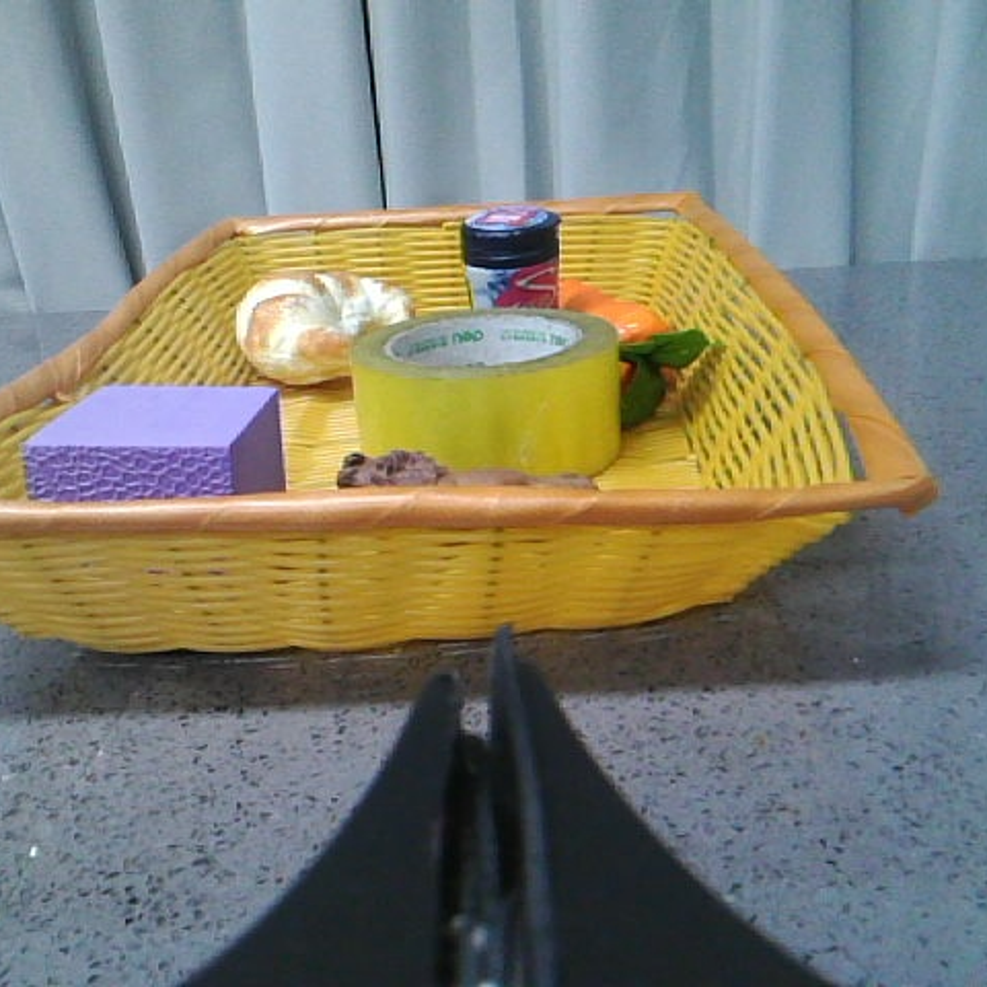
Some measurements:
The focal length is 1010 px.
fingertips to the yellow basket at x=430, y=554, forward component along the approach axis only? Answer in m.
0.140 m
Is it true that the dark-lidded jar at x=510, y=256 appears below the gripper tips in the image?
no
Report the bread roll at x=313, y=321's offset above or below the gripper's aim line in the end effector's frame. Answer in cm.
3.6 cm down
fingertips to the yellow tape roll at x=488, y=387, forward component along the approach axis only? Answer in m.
0.256 m
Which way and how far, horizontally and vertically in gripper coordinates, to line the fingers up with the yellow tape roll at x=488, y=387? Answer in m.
0.004 m right; 0.030 m down
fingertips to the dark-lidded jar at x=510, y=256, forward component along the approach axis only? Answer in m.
0.387 m
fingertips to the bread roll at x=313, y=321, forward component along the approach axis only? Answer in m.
0.395 m
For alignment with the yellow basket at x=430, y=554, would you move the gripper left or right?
left
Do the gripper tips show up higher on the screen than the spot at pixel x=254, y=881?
yes
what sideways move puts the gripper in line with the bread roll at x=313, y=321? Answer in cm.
8.1 cm left
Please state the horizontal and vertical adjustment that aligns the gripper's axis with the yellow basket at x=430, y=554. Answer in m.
0.013 m left; 0.042 m down
